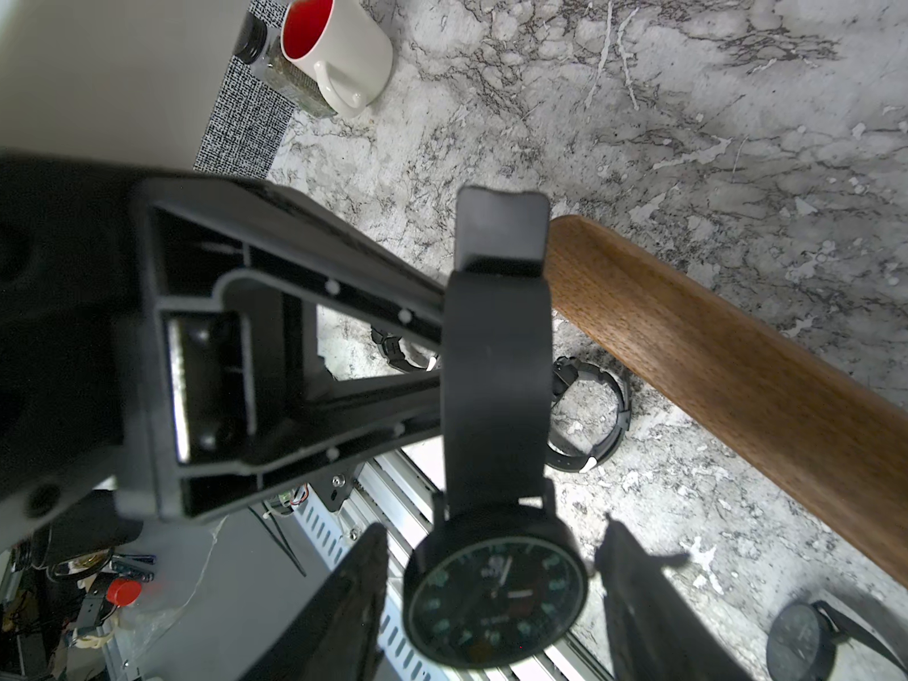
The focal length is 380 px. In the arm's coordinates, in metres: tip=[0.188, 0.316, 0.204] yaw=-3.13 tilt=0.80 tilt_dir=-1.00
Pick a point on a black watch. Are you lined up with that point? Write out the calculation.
Black watch: pixel (494, 595)
Going straight down, the gripper lands at: (497, 547)
Offset right in the image ≈ 0.006 m
Offset up in the image ≈ -0.004 m
Image right, in the arm's axes = (cos(yaw), sin(yaw)) = (cos(-3.13), sin(-3.13)) = (-1.000, -0.012)
Image up, in the arm's axes = (-sin(yaw), cos(yaw)) = (0.012, -1.000)
Move = offset right × image right + offset up × image up = 0.006 × (-1.000, -0.012) + (-0.004) × (0.012, -1.000) = (-0.006, 0.004) m
New position = tip + move = (0.188, 0.316) + (-0.006, 0.004) = (0.182, 0.320) m
Length of the move = √((-0.006)² + 0.004²) = 0.007 m
Lined up (within 0.02 m)? 0.007 < 0.02, so yes
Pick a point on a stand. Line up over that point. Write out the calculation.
Stand: pixel (790, 412)
Going straight down, the gripper lands at: (497, 547)
Offset right in the image ≈ 0.077 m
Offset up in the image ≈ 0.031 m
Image right, in the arm's axes = (cos(yaw), sin(yaw)) = (cos(-3.13), sin(-3.13)) = (-1.000, -0.012)
Image up, in the arm's axes = (-sin(yaw), cos(yaw)) = (0.012, -1.000)
Move = offset right × image right + offset up × image up = 0.077 × (-1.000, -0.012) + 0.031 × (0.012, -1.000) = (-0.077, -0.032) m
New position = tip + move = (0.188, 0.316) + (-0.077, -0.032) = (0.111, 0.284) m
Length of the move = √((-0.077)² + (-0.032)²) = 0.083 m
Lined up to begin with (within 0.02 m)? 0.083 ≥ 0.02, so no
